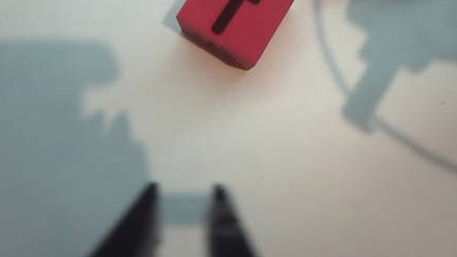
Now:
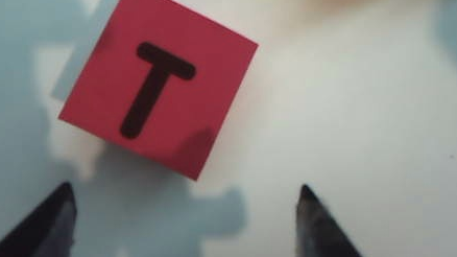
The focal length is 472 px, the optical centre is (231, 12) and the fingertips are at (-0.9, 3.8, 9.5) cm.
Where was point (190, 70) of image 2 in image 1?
out of view
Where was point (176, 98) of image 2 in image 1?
[247, 14]
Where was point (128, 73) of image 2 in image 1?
out of view
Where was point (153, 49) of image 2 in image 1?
out of view
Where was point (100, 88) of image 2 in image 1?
[202, 2]
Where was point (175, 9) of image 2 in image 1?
out of view
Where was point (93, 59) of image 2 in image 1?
out of view
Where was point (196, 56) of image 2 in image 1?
out of view
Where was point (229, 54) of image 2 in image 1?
out of view
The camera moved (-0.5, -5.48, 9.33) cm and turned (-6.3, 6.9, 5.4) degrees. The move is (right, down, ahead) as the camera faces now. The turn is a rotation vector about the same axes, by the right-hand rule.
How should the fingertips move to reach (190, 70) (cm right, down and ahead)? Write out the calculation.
Same point in image 1: out of view, so can't triangulate
Depth by eye ≈ 16.0 cm
Right of the camera = (x - centre x) × depth / focal length = (190 - 231) × 16.0 / 472 = -1.4 cm
Down from the camera = (y - centre y) × depth / focal length = (70 - 12) × 16.0 / 472 = 2.0 cm
Offset = (right, down, depth) - fingertips = (-1.4, 2.0, 16.0) - (-0.9, 3.8, 9.5) = (-0.5, -1.8, 6.5) cm
Between the fingers? no
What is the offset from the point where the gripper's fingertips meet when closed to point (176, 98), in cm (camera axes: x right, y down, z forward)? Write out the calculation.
Same point in image 1: (247, 14)
Lens distortion: small
With the camera's turn undone = (247, 14) rotated by (6.3, -6.9, -5.4) degrees = (188, -37)
Parallax in y = -37 - 98 = -135 px
Pixels from centre = -37 - 12 = -49 px
Depth = (focal length × move down - pixels from centre × move ahead) / parallax = (472 × (-5.48) - (-49) × 9.33) / (-135) = (-2586.56 - (-457.17)) / (-135) = -2129.39 / (-135) = 15.8 cm
Right of the camera = (x - centre x) × depth / focal length = (176 - 231) × 15.8 / 472 = -1.8 cm
Down from the camera = (y - centre y) × depth / focal length = (98 - 12) × 15.8 / 472 = 2.9 cm
Offset = (right, down, depth) - fingertips = (-1.8, 2.9, 15.8) - (-0.9, 3.8, 9.5) = (-0.9, -0.9, 6.3) cm
Between the fingers? no
